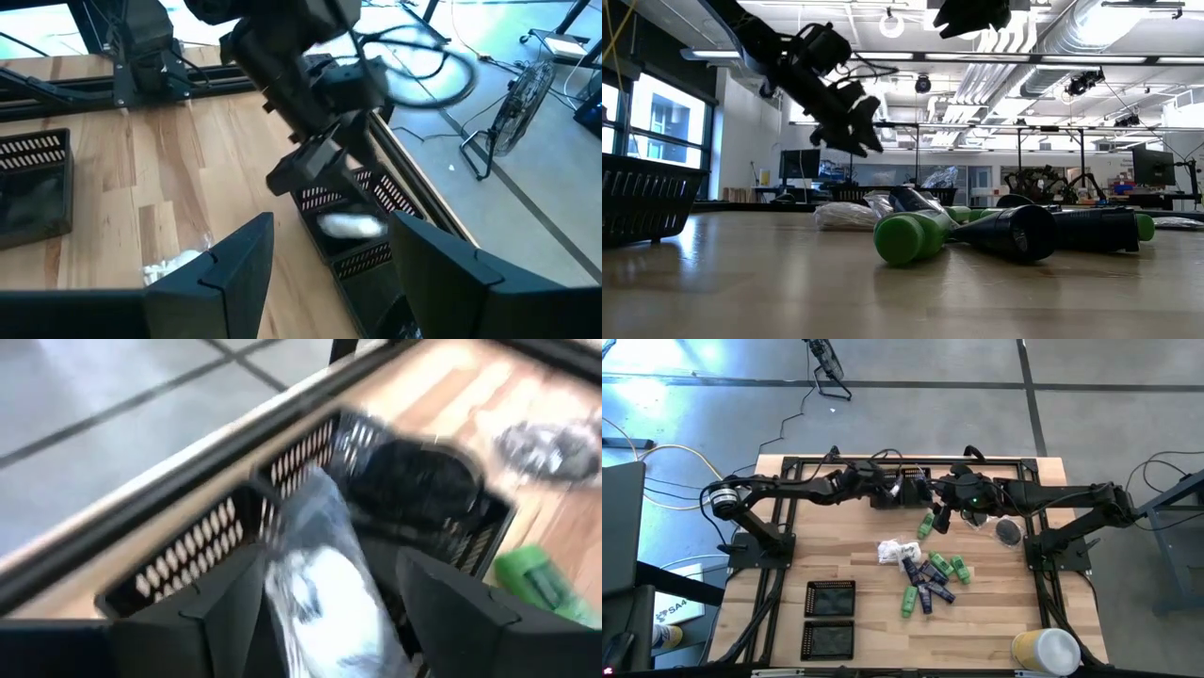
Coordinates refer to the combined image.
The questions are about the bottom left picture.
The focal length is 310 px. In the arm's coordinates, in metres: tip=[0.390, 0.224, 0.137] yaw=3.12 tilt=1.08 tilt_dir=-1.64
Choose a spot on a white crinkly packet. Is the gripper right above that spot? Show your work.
White crinkly packet: at (320, 585)
Spot straight below the gripper: (307, 638)
Error right in the picture ≈ 0.005 m
Error up in the picture ≈ 0.023 m
Picture right, in the arm's axes = (cos(yaw), sin(yaw)) = (cos(3.12), sin(3.12)) = (-1.000, 0.022)
Picture up, in the arm's axes = (-sin(yaw), cos(yaw)) = (-0.022, -1.000)
Move = error right × picture right + error up × picture up = 0.005 × (-1.000, 0.022) + 0.023 × (-0.022, -1.000) = (-0.006, -0.023) m
New position = tip + move = (0.390, 0.224) + (-0.006, -0.023) = (0.384, 0.201) m
Length of the move = √((-0.006)² + (-0.023)²) = 0.024 m
Lined up (within 0.02 m)? 0.024 ≥ 0.02, so no
